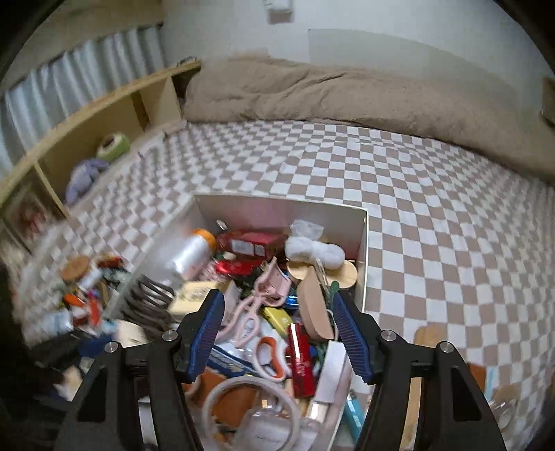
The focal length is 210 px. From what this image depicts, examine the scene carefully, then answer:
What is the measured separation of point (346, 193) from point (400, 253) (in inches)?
6.94

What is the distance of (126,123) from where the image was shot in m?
0.763

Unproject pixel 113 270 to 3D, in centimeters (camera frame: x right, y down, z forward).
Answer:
(-34.0, 6.4, 34.0)

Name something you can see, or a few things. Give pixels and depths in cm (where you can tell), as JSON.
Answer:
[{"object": "pink eyelash curler", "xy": [264, 288], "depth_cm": 23.8}, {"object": "wooden shelf", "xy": [104, 115]}, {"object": "red tube", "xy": [300, 357], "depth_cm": 19.4}]

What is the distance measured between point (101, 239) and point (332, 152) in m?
0.671

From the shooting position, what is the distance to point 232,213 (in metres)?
0.325

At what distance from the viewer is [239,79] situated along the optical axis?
2.289ft

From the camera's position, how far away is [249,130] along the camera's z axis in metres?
0.720

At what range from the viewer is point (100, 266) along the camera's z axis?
34.8 cm

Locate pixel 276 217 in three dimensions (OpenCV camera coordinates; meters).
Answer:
(-0.004, -0.030, 0.296)

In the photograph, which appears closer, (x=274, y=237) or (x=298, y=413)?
(x=298, y=413)

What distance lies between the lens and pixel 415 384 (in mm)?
175

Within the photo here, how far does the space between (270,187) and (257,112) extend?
0.485m

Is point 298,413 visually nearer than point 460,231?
Yes

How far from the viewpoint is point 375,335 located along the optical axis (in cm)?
7.4

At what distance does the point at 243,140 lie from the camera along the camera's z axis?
2.194 feet

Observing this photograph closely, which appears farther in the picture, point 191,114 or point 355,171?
point 191,114

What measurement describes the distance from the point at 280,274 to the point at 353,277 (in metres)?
0.093
